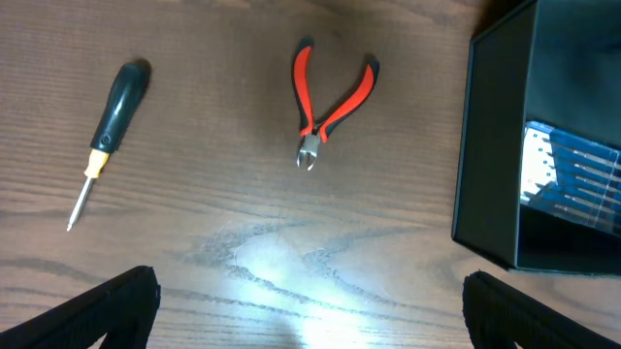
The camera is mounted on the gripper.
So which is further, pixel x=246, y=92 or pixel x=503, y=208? pixel x=246, y=92
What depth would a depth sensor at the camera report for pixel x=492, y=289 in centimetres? 8.2 cm
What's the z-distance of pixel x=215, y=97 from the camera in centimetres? 27.1 cm
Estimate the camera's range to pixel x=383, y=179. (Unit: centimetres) 28.0 cm
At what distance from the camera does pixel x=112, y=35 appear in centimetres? 26.5 cm
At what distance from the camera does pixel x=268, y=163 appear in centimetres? 27.5 cm
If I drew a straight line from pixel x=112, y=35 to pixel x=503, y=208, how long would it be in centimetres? 33.8 cm
